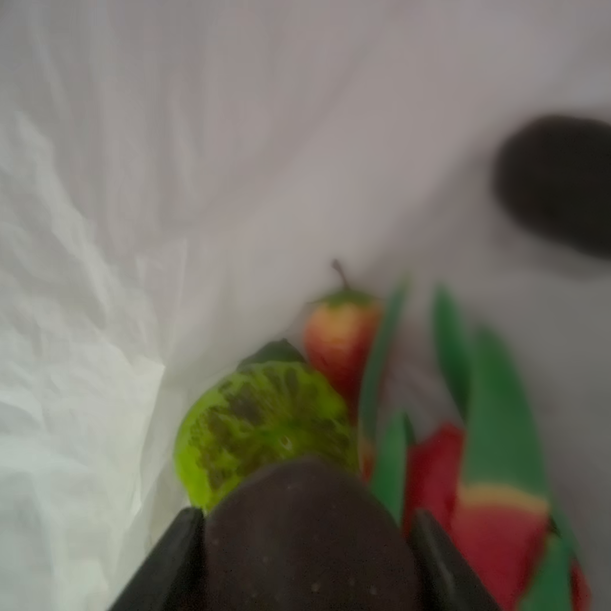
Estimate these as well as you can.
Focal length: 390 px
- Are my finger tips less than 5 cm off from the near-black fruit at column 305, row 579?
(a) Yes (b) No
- (a)
